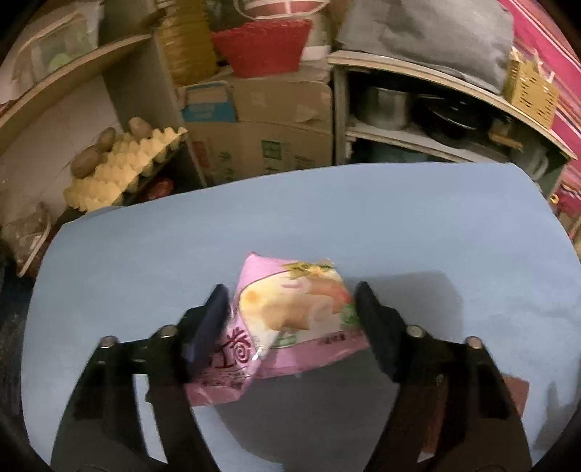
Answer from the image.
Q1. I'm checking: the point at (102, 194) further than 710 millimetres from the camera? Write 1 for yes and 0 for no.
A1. 0

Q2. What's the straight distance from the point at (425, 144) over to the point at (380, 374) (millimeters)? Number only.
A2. 580

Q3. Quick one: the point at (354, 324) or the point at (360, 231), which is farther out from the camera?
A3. point at (360, 231)

